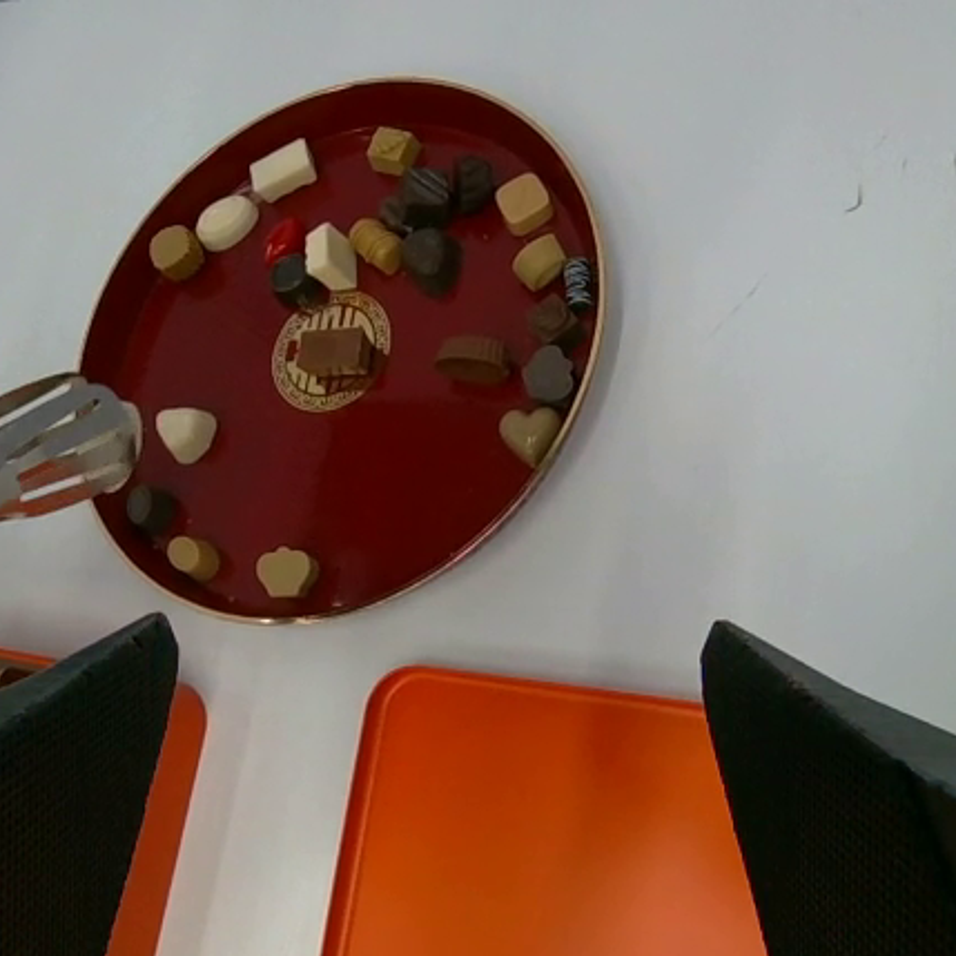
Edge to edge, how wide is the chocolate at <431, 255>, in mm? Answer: 29mm
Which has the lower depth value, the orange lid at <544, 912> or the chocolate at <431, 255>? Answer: the orange lid
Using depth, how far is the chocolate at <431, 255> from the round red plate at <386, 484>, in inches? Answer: 4.6in
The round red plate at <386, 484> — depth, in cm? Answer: 42.5cm
